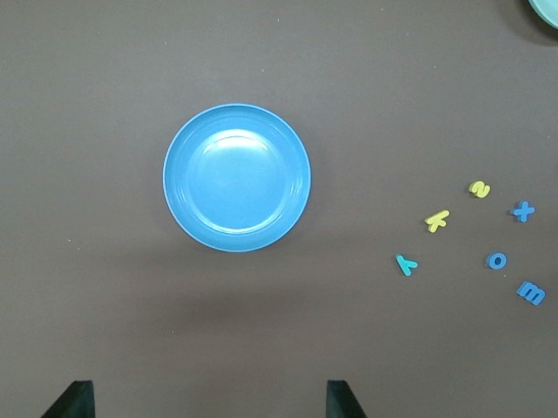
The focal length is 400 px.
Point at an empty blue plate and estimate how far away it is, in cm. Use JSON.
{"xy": [235, 176], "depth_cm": 54.2}
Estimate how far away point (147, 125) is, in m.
0.533
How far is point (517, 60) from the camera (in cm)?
52.2
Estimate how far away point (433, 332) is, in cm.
60.0
